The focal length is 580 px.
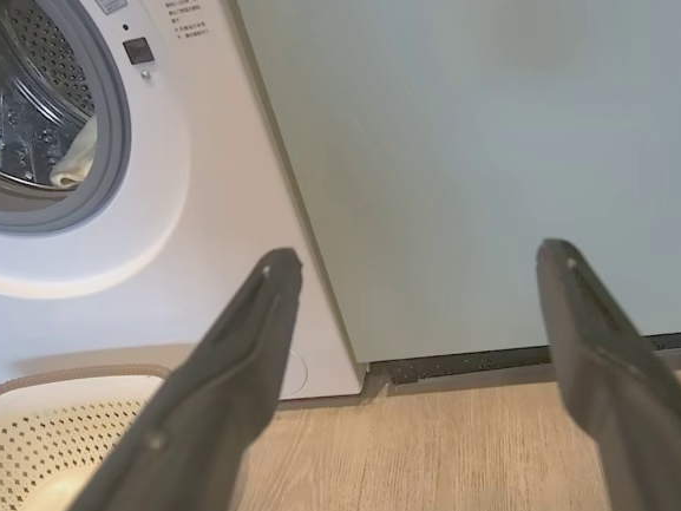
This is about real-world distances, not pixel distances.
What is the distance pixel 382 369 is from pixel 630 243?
354 millimetres

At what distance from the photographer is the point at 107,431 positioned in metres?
0.770

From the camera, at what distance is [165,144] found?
0.577 metres

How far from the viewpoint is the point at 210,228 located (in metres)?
0.614

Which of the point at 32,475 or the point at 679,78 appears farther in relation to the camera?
the point at 32,475

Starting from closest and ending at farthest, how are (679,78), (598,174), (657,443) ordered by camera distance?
(657,443) < (679,78) < (598,174)

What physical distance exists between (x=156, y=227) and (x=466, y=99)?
0.356 m

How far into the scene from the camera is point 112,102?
0.562m

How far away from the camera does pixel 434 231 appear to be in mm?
570

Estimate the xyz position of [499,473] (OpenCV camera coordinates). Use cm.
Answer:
(17.2, 23.5, 63.0)

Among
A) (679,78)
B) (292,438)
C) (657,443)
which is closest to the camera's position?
(657,443)

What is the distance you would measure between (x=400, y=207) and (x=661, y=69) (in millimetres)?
265

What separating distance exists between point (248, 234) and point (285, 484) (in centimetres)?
29.6

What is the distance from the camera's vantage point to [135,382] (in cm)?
71.7

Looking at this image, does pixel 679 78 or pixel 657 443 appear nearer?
pixel 657 443

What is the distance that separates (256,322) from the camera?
0.091 meters

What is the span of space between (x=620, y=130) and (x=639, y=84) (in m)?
0.044

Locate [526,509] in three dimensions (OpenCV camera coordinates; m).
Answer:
(0.188, 0.256, 0.590)

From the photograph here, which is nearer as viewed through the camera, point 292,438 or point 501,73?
point 501,73

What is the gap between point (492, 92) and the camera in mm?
473

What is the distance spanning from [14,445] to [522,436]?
1.991 feet

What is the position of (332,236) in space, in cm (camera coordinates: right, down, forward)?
(-0.8, -1.9, 59.4)

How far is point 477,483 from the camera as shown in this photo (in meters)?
0.629
